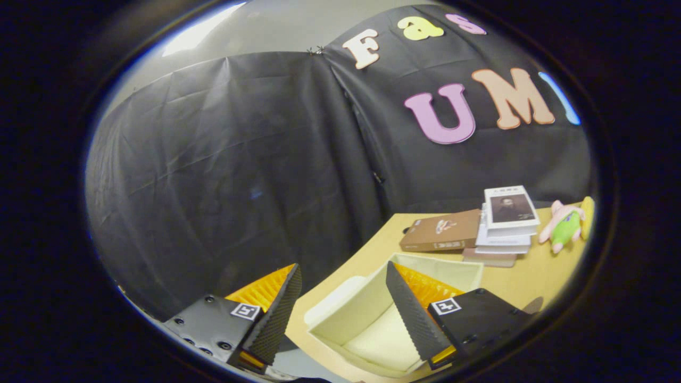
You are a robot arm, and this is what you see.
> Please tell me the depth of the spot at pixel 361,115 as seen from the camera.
907 millimeters
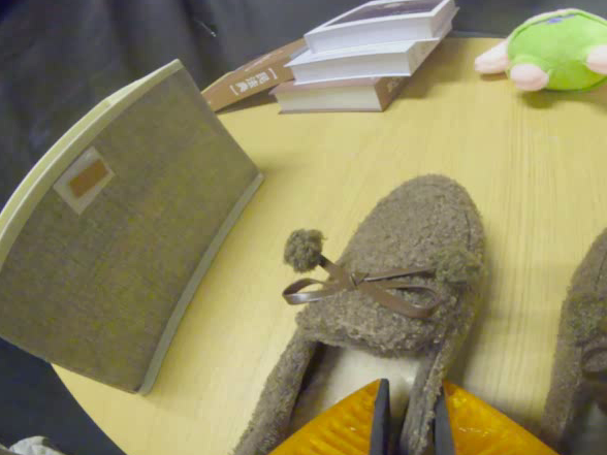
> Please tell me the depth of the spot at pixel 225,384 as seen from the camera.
225 millimeters
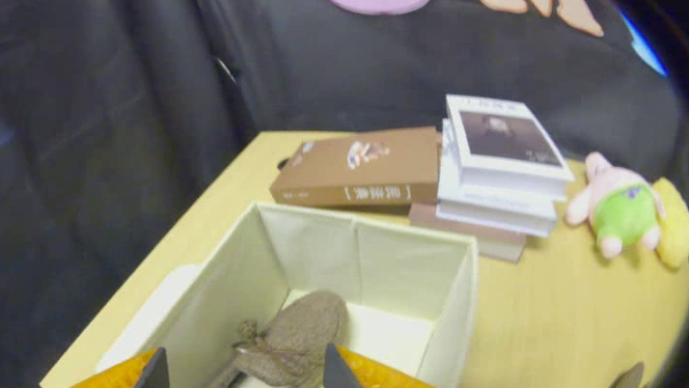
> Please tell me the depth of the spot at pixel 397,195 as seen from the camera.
444 millimeters
